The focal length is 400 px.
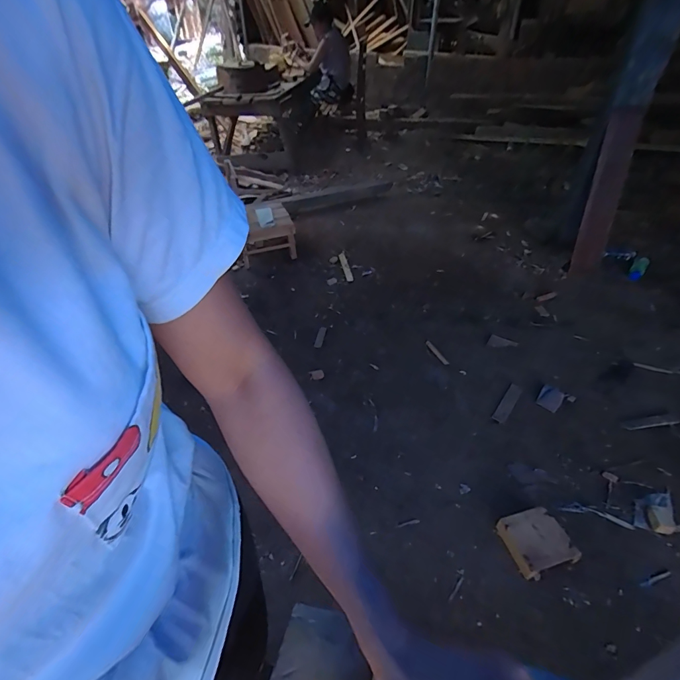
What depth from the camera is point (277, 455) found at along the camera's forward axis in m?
0.290

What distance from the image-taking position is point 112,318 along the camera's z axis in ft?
0.561

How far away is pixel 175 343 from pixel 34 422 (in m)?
0.109

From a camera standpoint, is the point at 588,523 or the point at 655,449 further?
the point at 655,449

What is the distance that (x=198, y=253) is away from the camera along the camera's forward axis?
0.716 feet

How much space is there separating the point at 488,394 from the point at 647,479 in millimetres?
542

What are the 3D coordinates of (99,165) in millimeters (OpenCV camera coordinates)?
(-98, -71, 157)

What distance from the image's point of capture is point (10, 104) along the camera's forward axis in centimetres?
12.8

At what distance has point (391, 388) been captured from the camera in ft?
5.364

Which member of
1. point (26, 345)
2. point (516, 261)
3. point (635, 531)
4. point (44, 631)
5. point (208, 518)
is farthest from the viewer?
point (516, 261)

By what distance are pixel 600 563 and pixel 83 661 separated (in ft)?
4.331

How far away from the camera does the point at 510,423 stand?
4.913 ft

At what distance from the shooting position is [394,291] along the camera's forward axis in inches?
84.46

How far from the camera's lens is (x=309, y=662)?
0.445 m

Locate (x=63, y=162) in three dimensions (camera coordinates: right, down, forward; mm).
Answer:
(-104, -67, 145)

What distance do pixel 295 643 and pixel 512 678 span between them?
307 millimetres

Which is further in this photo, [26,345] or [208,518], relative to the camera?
[208,518]

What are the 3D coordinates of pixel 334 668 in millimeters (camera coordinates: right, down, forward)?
(-7, 361, 441)

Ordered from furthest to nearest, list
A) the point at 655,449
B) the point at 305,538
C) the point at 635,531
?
the point at 655,449 > the point at 635,531 > the point at 305,538

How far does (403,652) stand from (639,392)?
173.9 cm

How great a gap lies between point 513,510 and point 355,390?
0.695 m

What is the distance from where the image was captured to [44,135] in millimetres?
137

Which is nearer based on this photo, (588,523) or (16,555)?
(16,555)
